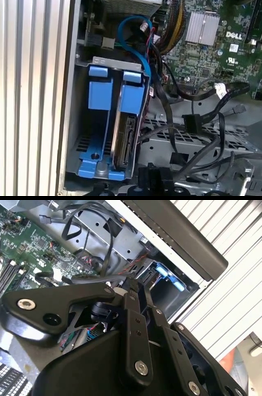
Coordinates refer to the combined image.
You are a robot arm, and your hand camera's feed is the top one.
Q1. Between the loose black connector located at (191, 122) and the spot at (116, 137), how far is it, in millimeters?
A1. Looks like 88 mm.

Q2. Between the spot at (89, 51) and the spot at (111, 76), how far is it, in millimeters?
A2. Looks like 38 mm.

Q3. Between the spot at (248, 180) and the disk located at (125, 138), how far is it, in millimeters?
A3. Looks like 143 mm.

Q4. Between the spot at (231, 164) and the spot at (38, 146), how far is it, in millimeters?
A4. Looks like 206 mm.

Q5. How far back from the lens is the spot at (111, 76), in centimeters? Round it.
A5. I'd estimate 20 cm.

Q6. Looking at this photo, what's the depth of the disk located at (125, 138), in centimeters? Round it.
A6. Close to 22 cm.

